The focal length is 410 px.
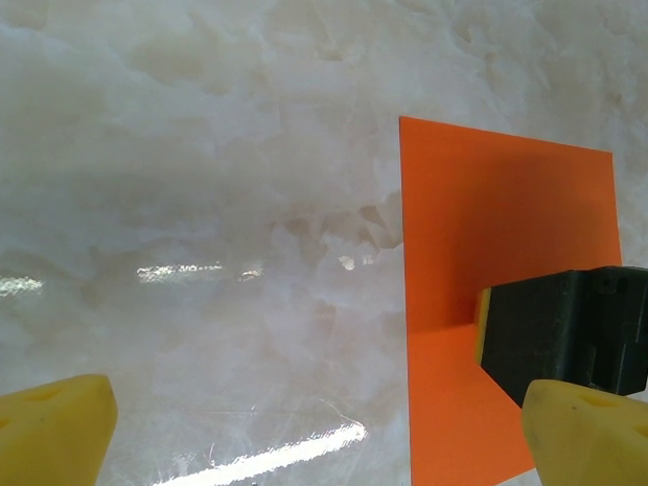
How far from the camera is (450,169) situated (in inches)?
8.20

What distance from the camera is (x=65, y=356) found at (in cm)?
12.4

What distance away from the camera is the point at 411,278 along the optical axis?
19.3 centimetres

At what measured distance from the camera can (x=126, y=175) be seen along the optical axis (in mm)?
134

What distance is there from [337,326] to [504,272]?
11.0 cm

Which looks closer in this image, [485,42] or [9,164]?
[9,164]

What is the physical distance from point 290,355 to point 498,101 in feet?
0.58

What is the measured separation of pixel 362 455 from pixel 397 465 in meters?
0.02

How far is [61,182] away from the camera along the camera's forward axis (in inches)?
4.92

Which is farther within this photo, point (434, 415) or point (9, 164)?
point (434, 415)

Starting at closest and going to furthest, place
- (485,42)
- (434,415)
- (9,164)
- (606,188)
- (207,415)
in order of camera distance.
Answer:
(9,164) < (207,415) < (434,415) < (485,42) < (606,188)

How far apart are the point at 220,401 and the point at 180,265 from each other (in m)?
0.05

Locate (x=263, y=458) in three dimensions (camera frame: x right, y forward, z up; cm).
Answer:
(-2.3, 15.5, -8.2)

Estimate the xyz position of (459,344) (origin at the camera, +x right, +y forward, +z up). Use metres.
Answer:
(0.068, 0.207, -0.051)

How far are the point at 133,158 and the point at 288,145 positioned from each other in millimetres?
58

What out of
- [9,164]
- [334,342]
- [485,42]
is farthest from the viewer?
[485,42]

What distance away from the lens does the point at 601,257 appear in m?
0.28

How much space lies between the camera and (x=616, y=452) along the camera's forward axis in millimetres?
67

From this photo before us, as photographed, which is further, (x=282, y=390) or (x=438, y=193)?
(x=438, y=193)

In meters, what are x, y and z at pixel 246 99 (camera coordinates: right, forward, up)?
(-0.030, 0.156, 0.054)

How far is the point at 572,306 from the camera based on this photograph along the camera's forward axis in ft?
0.46

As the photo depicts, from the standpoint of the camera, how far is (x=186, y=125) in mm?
144

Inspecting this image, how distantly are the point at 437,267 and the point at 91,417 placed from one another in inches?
6.26
